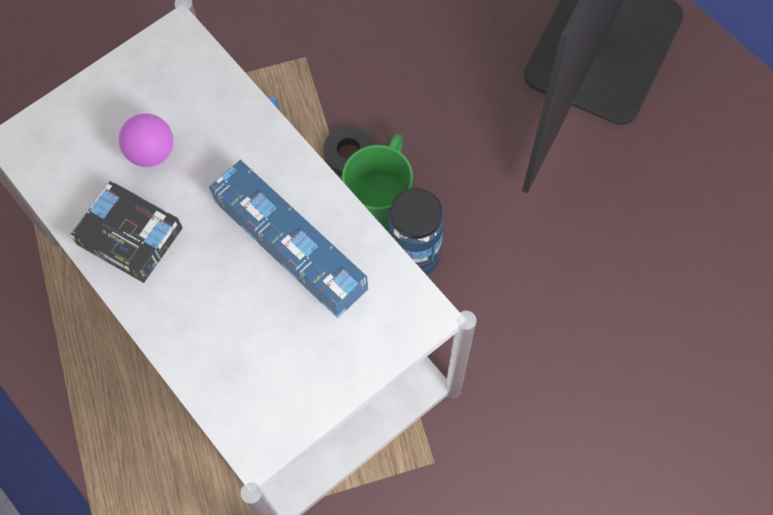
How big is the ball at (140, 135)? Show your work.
Physical size ≈ 5.5 cm
Edge pixels: (126, 121), (164, 159)
Size in pixels = √((164 - 126)² + (159 - 121)²) = 54 px
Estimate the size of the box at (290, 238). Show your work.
Physical size ≈ 19.0 cm
Edge pixels: (222, 174), (355, 300)
Size in pixels = √((355 - 222)² + (300 - 174)²) = 183 px
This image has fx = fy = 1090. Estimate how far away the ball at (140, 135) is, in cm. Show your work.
Distance = focal length · physical size / size in pixels = 1090 · 5.5 / 54 = 111.0 cm
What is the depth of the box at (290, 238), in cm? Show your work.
Distance = focal length · physical size / size in pixels = 1090 · 19.0 / 183 = 113.2 cm
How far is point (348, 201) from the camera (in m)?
1.152
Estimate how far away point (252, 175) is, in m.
1.120
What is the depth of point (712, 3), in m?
2.328
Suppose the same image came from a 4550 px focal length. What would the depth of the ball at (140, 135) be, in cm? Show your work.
Distance = focal length · physical size / size in pixels = 4550 · 5.5 / 54 = 463.4 cm
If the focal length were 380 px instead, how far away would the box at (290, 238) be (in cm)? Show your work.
Distance = focal length · physical size / size in pixels = 380 · 19.0 / 183 = 39.5 cm
